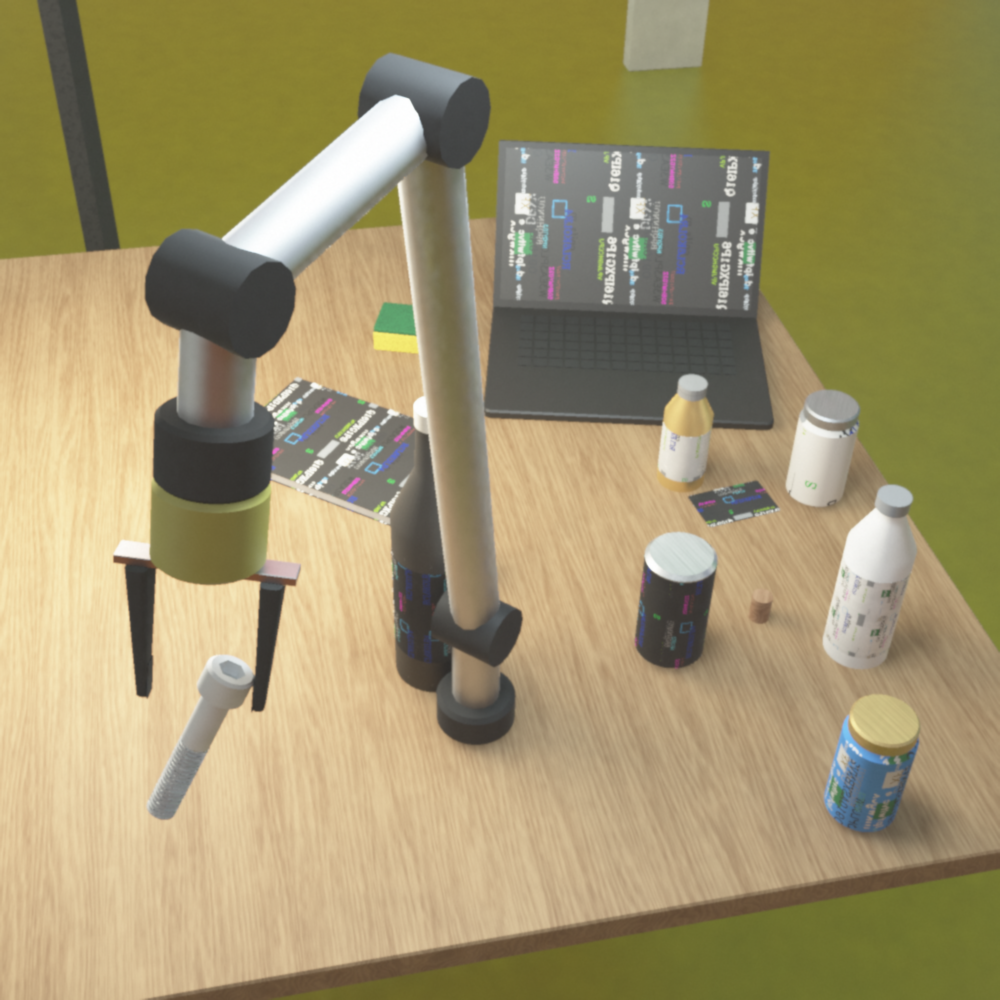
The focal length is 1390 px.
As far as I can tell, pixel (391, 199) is 3.8 m from the camera.
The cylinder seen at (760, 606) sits 1.3 m from the camera.
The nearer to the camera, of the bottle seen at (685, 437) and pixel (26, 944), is pixel (26, 944).
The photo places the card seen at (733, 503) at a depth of 1.5 m.
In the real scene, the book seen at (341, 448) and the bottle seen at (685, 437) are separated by 0.4 m, point to point.
